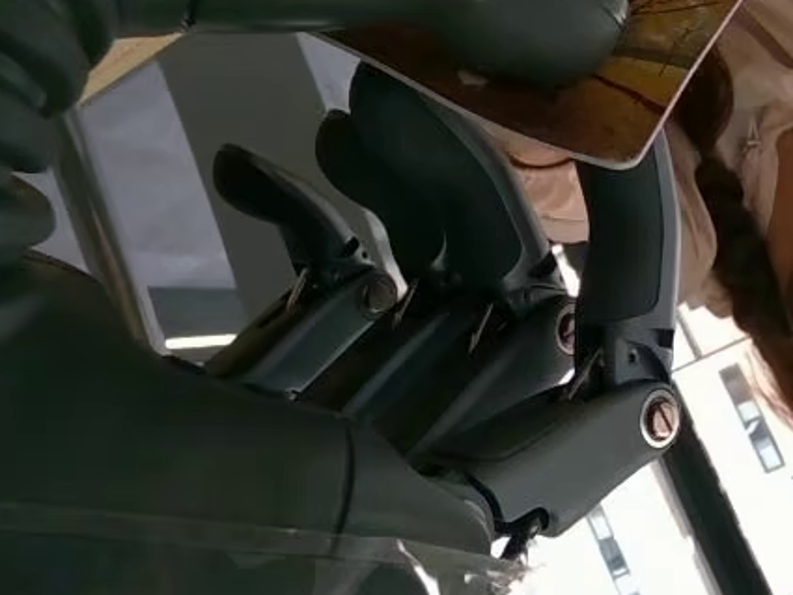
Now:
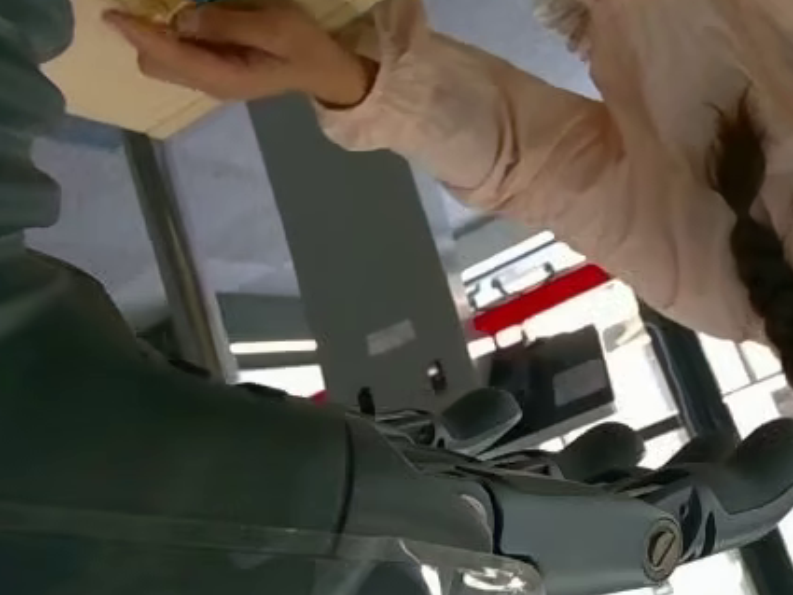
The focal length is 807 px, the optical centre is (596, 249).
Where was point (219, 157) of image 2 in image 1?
[144, 144]
